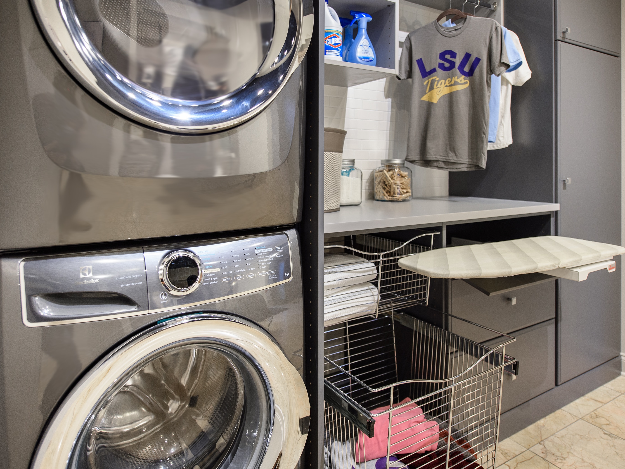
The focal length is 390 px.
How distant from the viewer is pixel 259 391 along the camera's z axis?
2.96ft

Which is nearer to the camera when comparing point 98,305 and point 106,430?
point 98,305

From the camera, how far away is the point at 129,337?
74 cm

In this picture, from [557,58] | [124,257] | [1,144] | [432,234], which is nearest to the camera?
[1,144]

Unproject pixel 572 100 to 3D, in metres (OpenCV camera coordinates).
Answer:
(1.25, -0.64, 1.87)

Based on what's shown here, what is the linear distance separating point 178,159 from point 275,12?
15.5 inches

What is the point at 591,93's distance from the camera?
196cm

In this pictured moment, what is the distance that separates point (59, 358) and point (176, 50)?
623 millimetres

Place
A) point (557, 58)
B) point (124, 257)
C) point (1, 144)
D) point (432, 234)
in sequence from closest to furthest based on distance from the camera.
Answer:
point (1, 144), point (124, 257), point (432, 234), point (557, 58)

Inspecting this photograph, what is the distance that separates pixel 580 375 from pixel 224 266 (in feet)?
6.89

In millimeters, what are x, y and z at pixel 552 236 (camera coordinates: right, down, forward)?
(1043, 11, 1693)

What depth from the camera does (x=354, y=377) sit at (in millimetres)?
1144

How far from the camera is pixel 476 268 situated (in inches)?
46.2

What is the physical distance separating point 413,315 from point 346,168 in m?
0.71

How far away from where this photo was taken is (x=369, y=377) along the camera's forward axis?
6.07 feet

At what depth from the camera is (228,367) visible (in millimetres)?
961

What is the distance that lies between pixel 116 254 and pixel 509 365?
54.0 inches

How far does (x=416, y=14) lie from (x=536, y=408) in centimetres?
211

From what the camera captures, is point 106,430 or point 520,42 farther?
point 520,42

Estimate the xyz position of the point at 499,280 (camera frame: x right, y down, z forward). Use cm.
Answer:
(65, 16, 136)

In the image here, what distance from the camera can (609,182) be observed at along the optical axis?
209 cm

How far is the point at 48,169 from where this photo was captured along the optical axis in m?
0.66

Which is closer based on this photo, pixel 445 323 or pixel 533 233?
pixel 445 323
